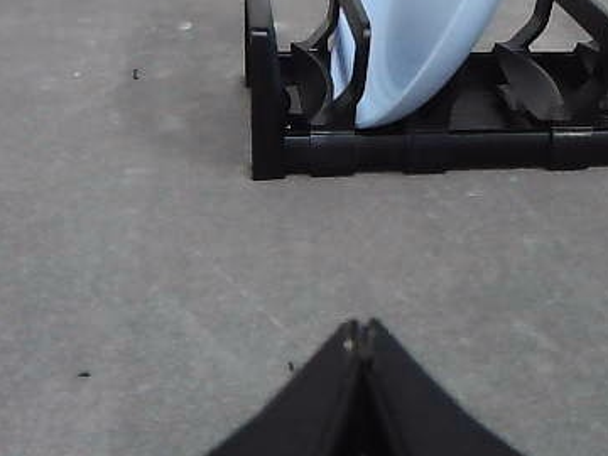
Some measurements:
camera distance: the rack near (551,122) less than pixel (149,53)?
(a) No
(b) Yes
(b) Yes
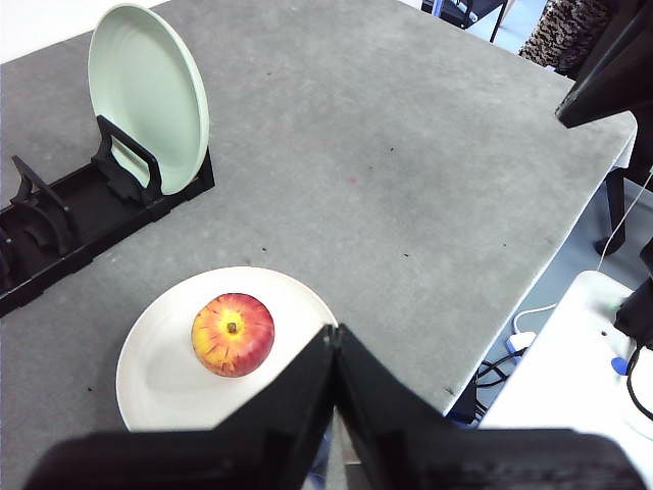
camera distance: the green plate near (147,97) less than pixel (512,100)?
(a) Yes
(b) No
(a) Yes
